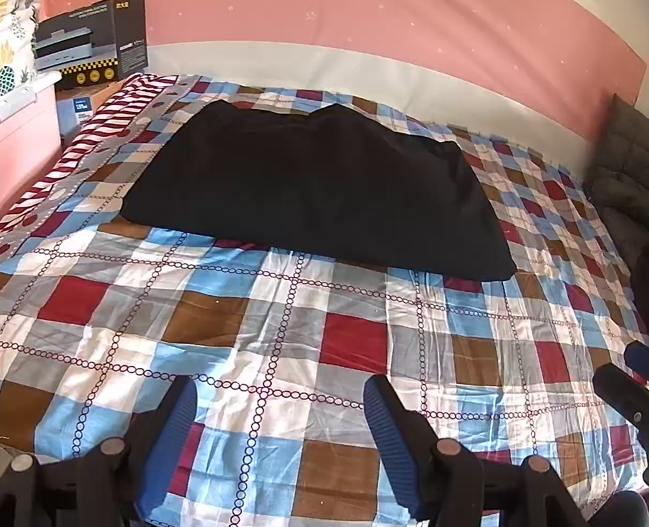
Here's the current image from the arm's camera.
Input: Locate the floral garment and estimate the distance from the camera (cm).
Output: This photo doesn't show any floral garment.
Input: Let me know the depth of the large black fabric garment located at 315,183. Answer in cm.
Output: Approximately 41.2cm.
